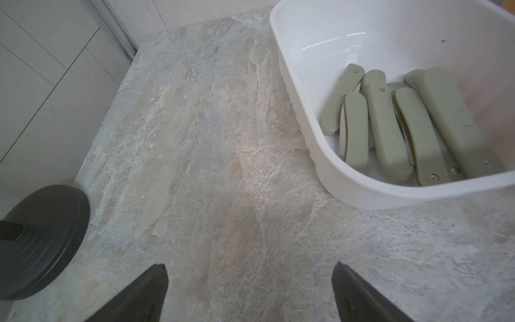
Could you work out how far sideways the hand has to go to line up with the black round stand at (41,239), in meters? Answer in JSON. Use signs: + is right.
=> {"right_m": -0.211}
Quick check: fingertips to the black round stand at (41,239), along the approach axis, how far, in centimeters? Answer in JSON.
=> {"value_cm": 6.9}
